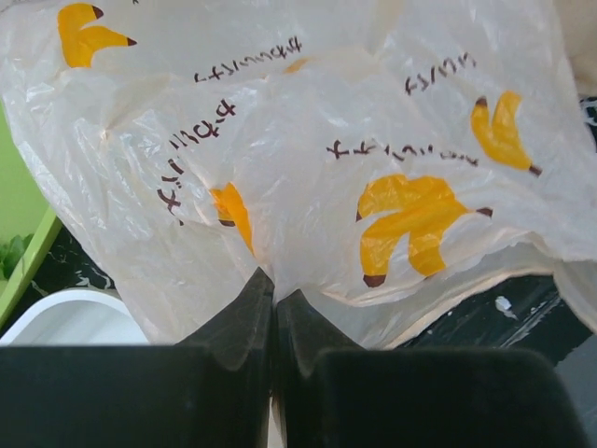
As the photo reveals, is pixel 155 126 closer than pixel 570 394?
Yes

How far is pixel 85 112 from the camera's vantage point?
0.524 feet

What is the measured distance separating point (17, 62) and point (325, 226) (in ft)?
0.517

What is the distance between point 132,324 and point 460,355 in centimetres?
40.1

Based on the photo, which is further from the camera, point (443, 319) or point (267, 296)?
point (443, 319)

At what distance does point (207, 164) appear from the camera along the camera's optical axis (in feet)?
0.479

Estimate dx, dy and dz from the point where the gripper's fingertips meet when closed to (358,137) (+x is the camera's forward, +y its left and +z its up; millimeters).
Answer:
(5, -32, 52)

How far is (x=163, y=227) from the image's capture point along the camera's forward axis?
0.500ft

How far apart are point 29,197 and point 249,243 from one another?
12.88 inches

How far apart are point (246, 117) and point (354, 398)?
0.435ft

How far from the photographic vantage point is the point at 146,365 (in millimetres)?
32

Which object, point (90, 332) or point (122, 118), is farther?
point (90, 332)

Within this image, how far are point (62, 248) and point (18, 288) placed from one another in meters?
0.076

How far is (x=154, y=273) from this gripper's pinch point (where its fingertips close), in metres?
0.048

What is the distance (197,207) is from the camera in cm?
14.7

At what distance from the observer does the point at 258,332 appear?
0.282 ft

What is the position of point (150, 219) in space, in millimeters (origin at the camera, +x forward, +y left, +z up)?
(153, 57, 2)

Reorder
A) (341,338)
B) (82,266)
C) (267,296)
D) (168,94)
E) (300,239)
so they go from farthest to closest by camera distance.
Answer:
(82,266), (168,94), (300,239), (267,296), (341,338)

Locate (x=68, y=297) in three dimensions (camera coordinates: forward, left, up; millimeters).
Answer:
(298, 176, -56)

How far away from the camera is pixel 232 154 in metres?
0.146

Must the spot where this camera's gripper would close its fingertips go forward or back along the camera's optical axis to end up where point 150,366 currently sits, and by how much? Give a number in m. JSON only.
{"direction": "back", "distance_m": 0.117}

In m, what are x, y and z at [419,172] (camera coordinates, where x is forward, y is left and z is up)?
(0.157, -0.046, 0.020)

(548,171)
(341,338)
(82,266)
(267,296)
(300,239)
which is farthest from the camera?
(82,266)

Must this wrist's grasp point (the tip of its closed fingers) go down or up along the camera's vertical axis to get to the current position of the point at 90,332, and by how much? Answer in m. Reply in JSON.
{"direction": "down", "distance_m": 0.087}

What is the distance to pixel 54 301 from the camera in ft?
0.976

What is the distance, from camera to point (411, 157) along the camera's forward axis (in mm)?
158

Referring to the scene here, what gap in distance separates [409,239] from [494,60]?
132mm
